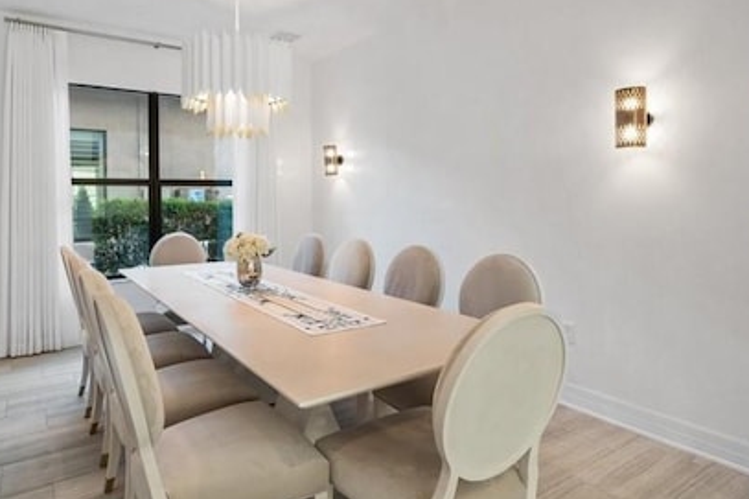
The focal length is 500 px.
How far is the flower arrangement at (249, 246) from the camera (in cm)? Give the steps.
Edge pixels: (223, 252), (275, 248)
True size: about 28.7 cm
Size in pixels = sqrt((275 - 223)^2 + (252 - 248)^2) = 52 px
Distance = focal length * true size / size in pixels = 500 * 28.7 / 52 = 276.0 cm
